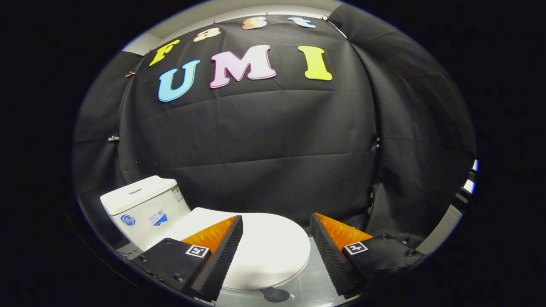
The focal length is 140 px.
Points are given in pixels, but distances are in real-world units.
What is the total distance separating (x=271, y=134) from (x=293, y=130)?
4.58 inches

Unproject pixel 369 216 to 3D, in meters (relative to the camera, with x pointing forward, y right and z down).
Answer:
(0.851, 0.784, 0.599)

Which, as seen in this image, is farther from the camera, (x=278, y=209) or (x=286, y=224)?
(x=278, y=209)

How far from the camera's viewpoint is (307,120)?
703 millimetres

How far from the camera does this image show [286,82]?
647mm

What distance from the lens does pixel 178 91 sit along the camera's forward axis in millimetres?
601

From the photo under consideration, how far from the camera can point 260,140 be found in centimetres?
71.4

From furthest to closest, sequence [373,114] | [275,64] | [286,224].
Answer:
[373,114]
[275,64]
[286,224]

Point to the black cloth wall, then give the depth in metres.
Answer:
[256, 140], 0.712 metres

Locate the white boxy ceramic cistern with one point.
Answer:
(145, 209)

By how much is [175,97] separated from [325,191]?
3.909 feet

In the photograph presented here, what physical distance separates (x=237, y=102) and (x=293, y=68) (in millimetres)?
388

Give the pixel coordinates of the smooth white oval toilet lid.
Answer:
[268, 251]

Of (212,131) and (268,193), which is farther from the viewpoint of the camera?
(268,193)

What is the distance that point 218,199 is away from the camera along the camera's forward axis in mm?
774

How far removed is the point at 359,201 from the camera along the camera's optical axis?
2.829ft

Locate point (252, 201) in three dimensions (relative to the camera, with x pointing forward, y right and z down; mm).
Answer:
(790, -148, 320)

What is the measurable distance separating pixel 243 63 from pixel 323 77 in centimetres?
47.6

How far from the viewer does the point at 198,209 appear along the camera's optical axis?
0.527 m

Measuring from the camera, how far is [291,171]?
762 millimetres
